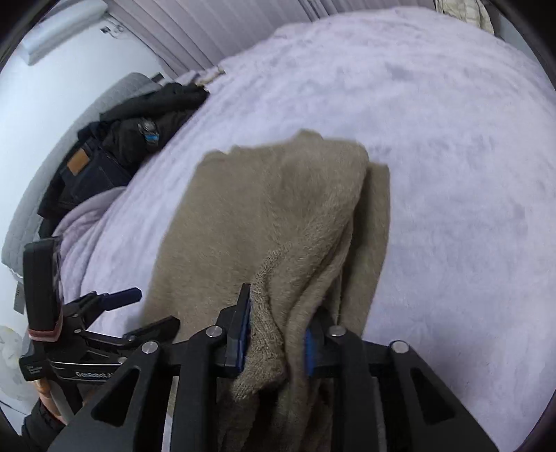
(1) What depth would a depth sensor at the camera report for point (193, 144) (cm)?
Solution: 39.0
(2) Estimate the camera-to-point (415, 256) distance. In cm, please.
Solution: 10.7
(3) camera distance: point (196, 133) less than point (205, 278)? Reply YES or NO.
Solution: NO
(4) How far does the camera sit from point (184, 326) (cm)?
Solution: 14.4
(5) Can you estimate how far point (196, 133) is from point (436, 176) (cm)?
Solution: 45.2
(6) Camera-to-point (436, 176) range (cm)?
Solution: 11.8
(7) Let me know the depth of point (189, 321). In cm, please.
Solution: 14.2
